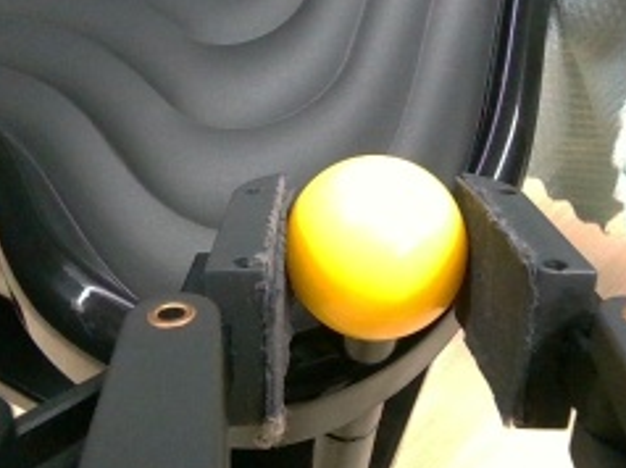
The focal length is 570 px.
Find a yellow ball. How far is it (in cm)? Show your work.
Location: (374, 248)
Opposite edges: (377, 156), (377, 340)
Span in pixels = 340 − 156 = 184 px
Actual span ≈ 3.0 cm
Depth = focal length × actual span ÷ span in pixels = 570 × 3.0 ÷ 184 = 9.3 cm
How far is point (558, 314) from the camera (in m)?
0.070
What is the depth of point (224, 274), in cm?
7.1
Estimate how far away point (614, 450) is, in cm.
6.5
